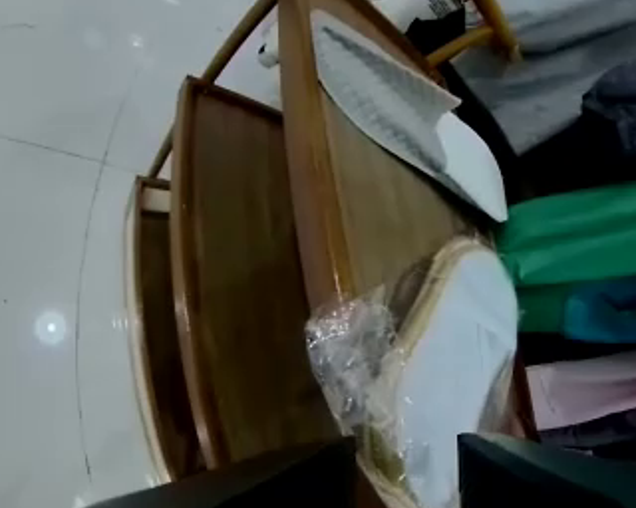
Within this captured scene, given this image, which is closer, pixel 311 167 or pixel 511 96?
pixel 311 167

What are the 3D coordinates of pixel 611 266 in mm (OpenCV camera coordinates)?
(285, 5, 205)

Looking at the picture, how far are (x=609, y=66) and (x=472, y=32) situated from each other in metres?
0.224

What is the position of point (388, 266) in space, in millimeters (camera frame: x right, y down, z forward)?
(45, 8, 190)

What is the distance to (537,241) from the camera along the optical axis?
0.285m

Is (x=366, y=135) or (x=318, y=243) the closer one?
(x=318, y=243)

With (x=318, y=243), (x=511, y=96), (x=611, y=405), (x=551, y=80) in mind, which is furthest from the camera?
(x=511, y=96)

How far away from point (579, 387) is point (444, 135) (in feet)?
1.195

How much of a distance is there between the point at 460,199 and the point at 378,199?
6.47 inches

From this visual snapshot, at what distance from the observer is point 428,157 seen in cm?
25.1

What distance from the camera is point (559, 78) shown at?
13.34 inches

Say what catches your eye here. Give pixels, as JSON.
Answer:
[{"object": "shelf", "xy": [342, 183]}]

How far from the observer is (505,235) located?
12.65 inches

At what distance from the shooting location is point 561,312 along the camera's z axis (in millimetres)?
268

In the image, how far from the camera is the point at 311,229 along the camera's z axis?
155 mm

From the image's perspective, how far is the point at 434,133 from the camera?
258 mm

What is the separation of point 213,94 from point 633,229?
0.567m

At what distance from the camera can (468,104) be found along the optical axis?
1.488 ft
